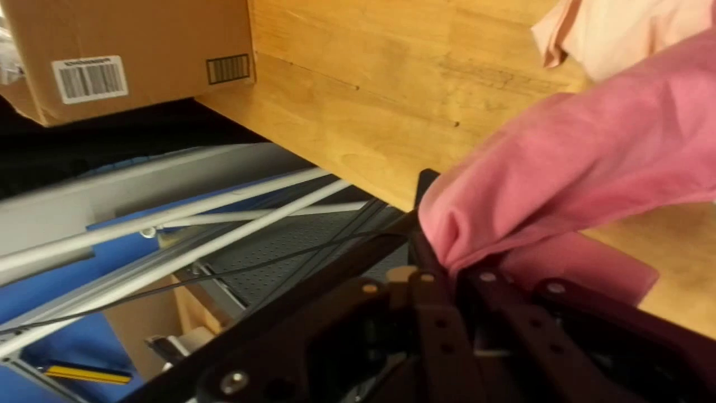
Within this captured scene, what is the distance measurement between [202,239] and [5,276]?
512mm

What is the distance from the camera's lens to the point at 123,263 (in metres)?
1.327

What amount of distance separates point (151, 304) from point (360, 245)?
1.143 m

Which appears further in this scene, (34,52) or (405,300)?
(34,52)

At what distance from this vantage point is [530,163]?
0.444ft

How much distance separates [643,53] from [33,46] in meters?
0.592

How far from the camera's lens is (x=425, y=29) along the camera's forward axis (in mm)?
451

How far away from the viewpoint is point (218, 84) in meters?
0.649

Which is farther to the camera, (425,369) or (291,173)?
(291,173)

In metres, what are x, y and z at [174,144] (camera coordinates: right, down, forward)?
(-0.450, -0.143, 0.996)

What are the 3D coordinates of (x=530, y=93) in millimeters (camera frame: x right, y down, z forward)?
(167, -108, 401)

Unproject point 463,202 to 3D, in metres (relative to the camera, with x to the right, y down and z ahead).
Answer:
(0.034, 0.000, 0.135)

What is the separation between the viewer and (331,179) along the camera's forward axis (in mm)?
1337

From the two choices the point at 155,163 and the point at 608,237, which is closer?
the point at 608,237

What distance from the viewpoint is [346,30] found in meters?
0.525

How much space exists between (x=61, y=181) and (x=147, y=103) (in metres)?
0.562

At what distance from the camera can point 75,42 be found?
48.6 centimetres

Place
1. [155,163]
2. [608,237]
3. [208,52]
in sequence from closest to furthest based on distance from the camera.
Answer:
[608,237]
[208,52]
[155,163]

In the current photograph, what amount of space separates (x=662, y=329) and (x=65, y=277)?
1.496 m

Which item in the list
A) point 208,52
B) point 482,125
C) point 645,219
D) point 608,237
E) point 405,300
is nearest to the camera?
point 405,300

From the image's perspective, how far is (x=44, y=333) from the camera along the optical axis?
113.4 cm

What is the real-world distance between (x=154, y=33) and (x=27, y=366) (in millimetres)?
1278

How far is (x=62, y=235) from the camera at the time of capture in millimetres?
1195
